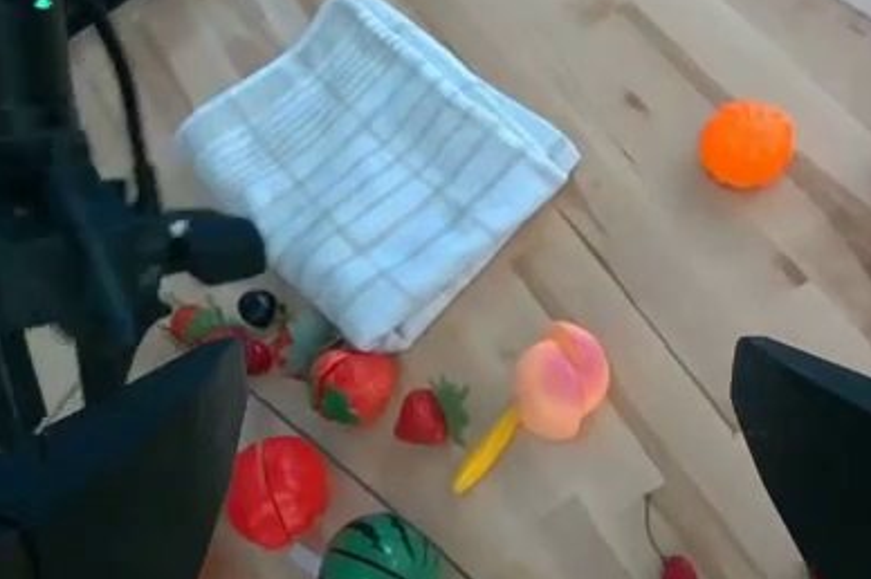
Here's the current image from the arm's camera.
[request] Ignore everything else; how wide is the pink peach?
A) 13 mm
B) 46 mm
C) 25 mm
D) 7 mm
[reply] B
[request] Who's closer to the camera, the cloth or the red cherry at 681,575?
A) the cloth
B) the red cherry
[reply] B
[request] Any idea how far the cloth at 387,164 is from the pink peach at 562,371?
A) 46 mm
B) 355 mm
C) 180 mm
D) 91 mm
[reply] C
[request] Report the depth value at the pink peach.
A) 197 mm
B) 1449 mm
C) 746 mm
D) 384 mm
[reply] D
